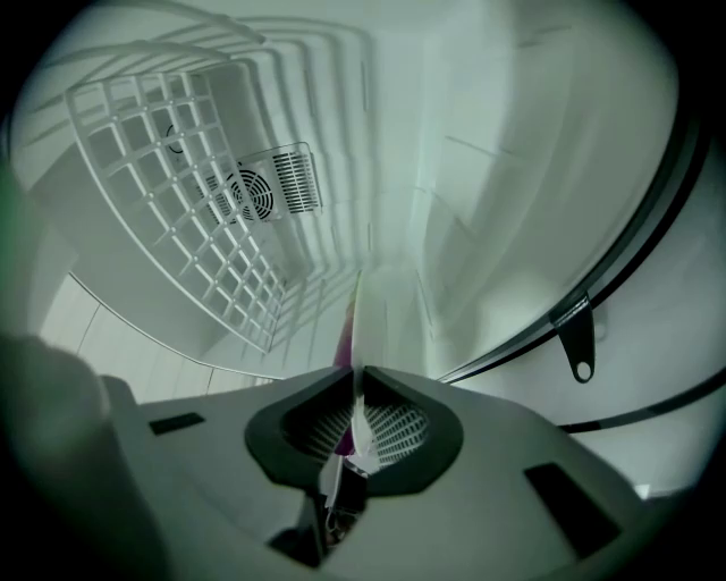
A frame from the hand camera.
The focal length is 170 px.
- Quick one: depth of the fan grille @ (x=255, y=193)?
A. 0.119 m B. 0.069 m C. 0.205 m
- C. 0.205 m
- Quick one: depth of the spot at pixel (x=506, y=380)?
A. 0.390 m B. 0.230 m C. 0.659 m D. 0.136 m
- D. 0.136 m
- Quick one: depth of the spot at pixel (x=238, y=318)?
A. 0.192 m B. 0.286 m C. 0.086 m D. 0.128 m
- B. 0.286 m
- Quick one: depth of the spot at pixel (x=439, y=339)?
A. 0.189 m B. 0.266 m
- A. 0.189 m
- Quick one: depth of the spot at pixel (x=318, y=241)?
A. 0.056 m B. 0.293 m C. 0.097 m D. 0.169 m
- B. 0.293 m
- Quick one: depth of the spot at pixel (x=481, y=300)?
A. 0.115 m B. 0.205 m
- A. 0.115 m
